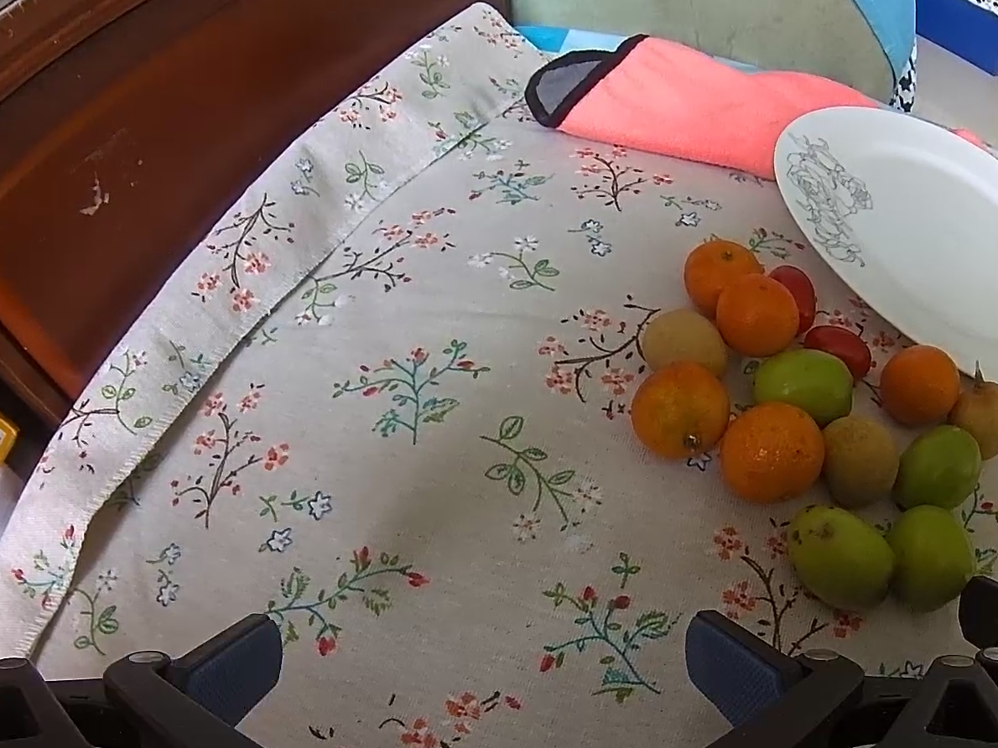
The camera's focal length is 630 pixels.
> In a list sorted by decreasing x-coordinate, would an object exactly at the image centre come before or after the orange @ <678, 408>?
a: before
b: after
b
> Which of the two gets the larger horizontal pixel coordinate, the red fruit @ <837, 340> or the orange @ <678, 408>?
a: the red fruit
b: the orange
a
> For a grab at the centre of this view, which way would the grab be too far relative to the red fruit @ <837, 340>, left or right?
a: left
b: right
a
